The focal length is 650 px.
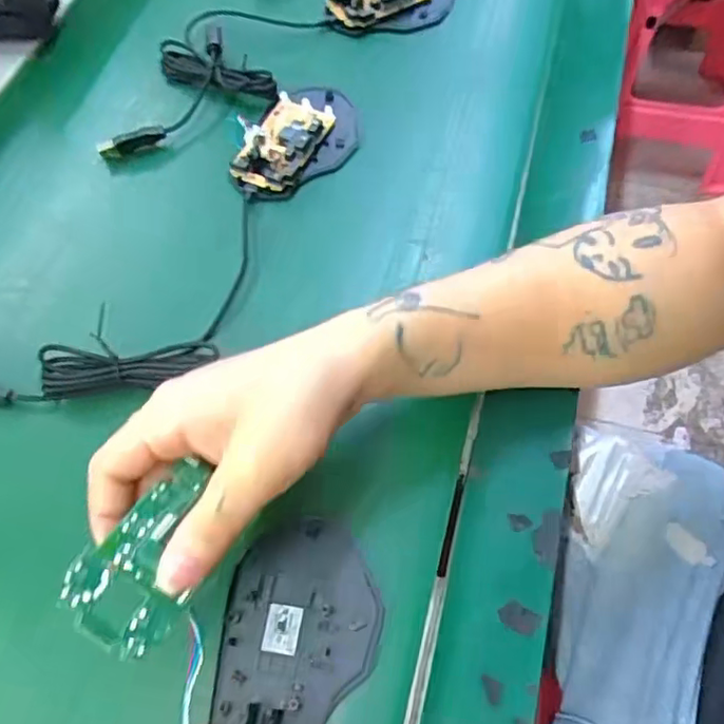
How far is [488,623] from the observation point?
0.301 metres

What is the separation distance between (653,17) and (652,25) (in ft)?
0.066

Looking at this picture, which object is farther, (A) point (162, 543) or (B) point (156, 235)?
(B) point (156, 235)

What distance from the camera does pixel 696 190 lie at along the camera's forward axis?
144.4cm

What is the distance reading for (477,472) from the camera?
1.097 ft

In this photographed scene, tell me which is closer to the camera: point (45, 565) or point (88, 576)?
point (88, 576)

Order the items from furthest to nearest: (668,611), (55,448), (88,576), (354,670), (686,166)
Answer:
(686,166) > (668,611) > (55,448) > (354,670) > (88,576)

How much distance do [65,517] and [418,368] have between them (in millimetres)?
219

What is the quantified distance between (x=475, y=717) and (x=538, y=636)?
46 mm

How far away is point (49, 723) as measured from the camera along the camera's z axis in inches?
12.19

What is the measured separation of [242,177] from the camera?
17.65 inches

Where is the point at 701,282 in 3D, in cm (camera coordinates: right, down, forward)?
(16.7, -3.9, 31.3)

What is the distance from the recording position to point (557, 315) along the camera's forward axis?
30.4cm

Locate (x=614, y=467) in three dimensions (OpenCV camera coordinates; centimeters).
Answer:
(19.2, 8.0, 48.3)

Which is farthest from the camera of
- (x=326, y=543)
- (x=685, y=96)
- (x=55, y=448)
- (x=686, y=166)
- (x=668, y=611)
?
(x=685, y=96)

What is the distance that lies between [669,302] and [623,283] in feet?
0.086

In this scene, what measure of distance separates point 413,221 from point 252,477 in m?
0.383

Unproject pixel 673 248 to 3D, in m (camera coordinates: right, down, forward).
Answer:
(0.151, -0.055, 0.308)

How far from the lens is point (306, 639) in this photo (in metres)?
0.302

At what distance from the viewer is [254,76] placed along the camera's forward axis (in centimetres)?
48.2

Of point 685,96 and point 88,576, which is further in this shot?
point 685,96

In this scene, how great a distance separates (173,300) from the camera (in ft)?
1.652

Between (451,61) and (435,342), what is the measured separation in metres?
0.342
